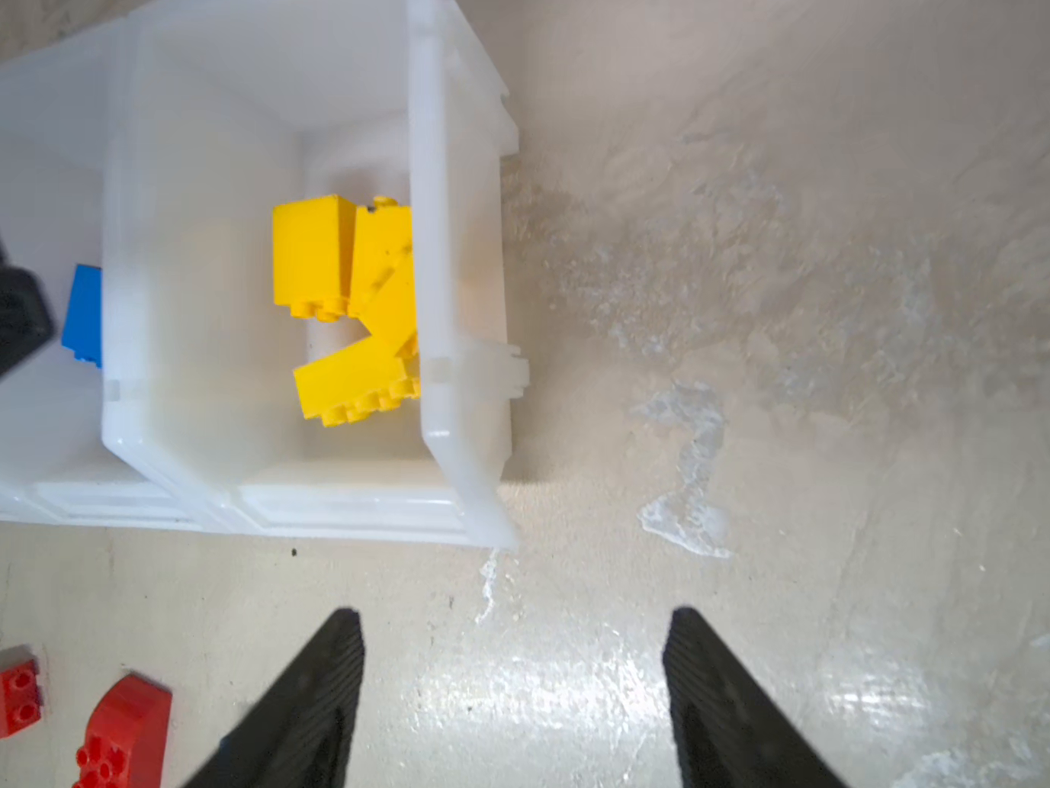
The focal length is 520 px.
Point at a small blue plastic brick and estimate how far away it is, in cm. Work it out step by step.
Location: (83, 311)
Edge pixels: (81, 265), (81, 360)
Size in the image = 360 - 265 = 95 px
Real size ~ 4.3 cm
Depth = focal length * real size / size in the image = 520 * 4.3 / 95 = 23.5 cm
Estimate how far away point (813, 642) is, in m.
0.17
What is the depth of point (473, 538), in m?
0.18
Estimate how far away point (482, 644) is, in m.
0.21
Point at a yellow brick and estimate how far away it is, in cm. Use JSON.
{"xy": [317, 222], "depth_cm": 20.4}
